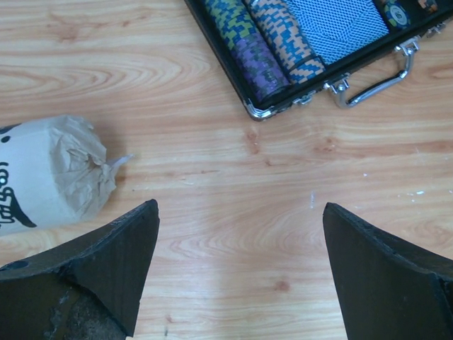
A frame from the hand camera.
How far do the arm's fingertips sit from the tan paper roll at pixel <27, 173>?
20.2 cm
